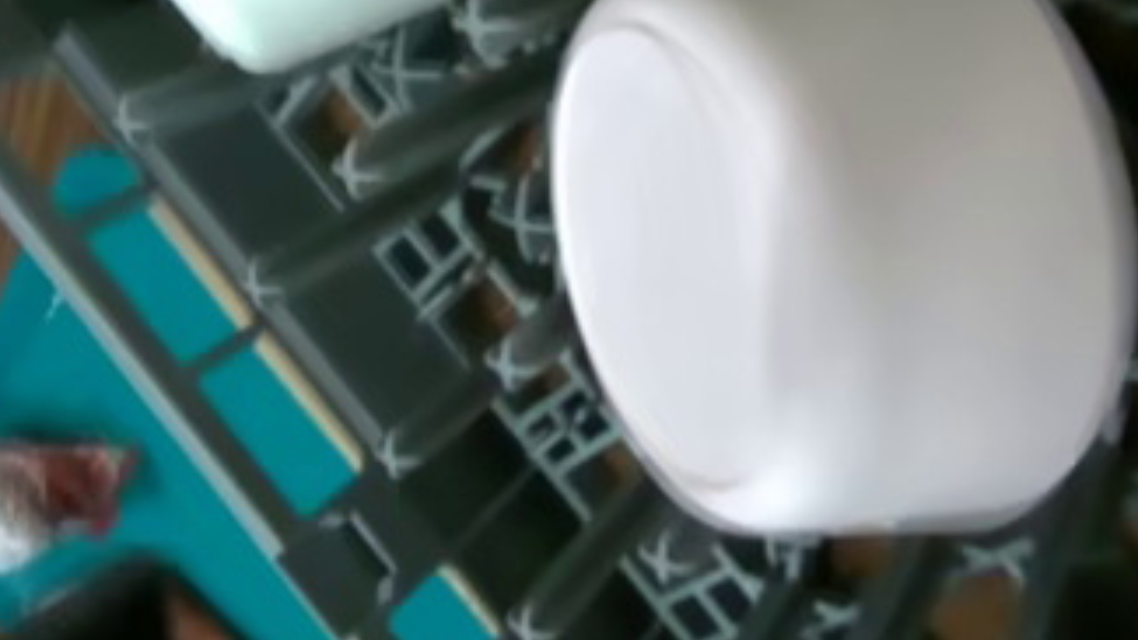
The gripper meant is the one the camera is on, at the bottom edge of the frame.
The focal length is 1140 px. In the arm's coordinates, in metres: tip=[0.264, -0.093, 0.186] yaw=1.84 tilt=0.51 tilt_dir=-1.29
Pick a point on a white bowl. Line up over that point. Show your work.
White bowl: pixel (849, 236)
Spot straight below the gripper: (918, 206)
Offset right in the image ~ -0.007 m
Offset up in the image ~ -0.003 m
Image right, in the arm's axes = (cos(yaw), sin(yaw)) = (cos(1.84), sin(1.84)) = (-0.266, 0.964)
Image up, in the arm's axes = (-sin(yaw), cos(yaw)) = (-0.964, -0.266)
Move = offset right * image right + offset up * image up = -0.007 * (-0.266, 0.964) + (-0.003) * (-0.964, -0.266) = (0.005, -0.006) m
New position = tip + move = (0.264, -0.093) + (0.005, -0.006) = (0.269, -0.099) m
Distance to move = sqrt(0.005**2 + (-0.006)**2) = 0.008 m
Lined up to begin with (within 0.02 m)? 0.008 < 0.02, so yes
